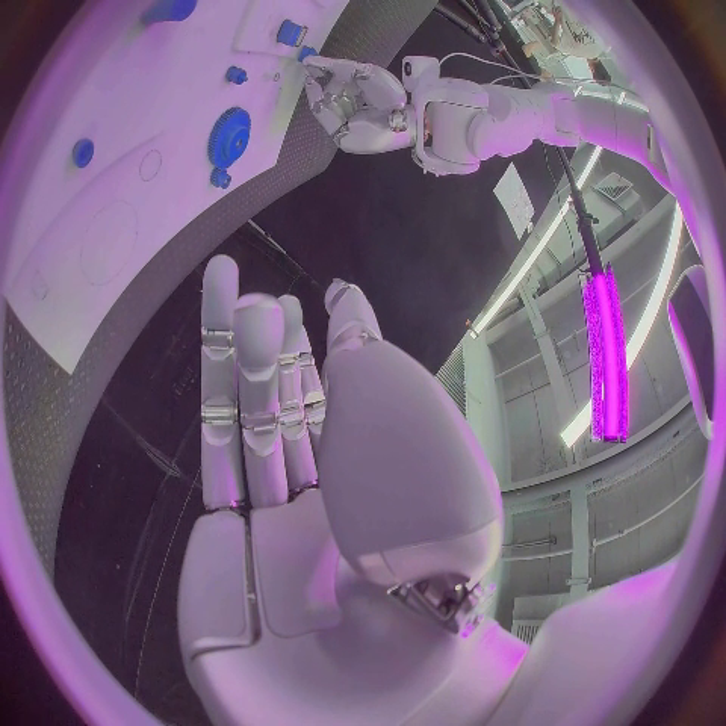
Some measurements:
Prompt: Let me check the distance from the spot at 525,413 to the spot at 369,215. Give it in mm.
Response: 2787

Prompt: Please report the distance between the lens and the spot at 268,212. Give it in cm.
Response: 85.7

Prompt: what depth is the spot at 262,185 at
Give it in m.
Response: 0.315

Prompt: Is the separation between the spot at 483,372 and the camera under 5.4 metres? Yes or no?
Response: Yes

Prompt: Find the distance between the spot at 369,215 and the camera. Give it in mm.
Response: 901

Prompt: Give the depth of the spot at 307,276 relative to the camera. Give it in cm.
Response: 102.7

